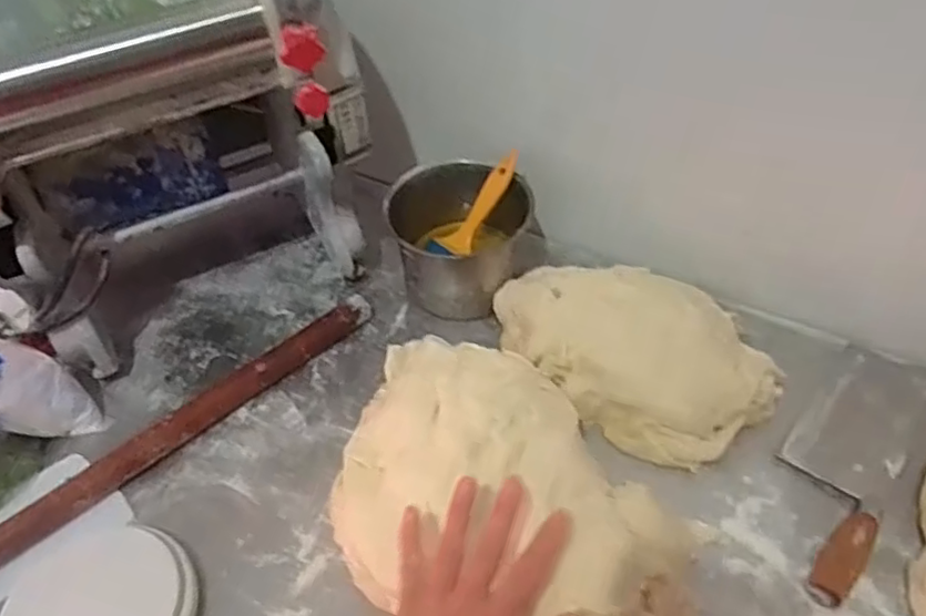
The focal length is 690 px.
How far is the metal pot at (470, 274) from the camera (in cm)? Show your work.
Endpoints: (459, 160), (459, 321)
Real size ≈ 17.7 cm
Size in pixels = 321 - 160 = 161 px
Depth = focal length * real size / size in pixels = 690 * 17.7 / 161 = 75.9 cm
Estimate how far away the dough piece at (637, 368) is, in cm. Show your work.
Endpoints: (521, 274), (722, 454)
Real size ≈ 26.7 cm
Size in pixels = sqrt((722 - 521)^2 + (454 - 274)^2) = 270 px
Depth = focal length * real size / size in pixels = 690 * 26.7 / 270 = 68.2 cm
